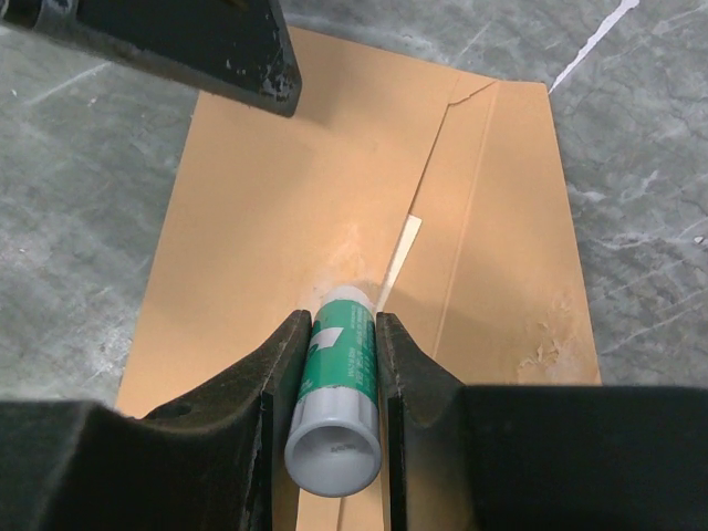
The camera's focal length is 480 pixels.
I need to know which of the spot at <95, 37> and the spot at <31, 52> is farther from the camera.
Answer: spot at <31, 52>
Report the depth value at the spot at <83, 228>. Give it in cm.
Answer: 18.3
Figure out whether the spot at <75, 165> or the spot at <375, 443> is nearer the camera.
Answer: spot at <375, 443>
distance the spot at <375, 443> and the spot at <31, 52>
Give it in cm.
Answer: 19.5
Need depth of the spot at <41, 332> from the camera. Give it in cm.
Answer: 18.1
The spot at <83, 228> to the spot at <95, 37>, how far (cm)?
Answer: 11.2
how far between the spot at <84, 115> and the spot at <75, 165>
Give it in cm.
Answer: 1.9
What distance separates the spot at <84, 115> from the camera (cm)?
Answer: 18.4
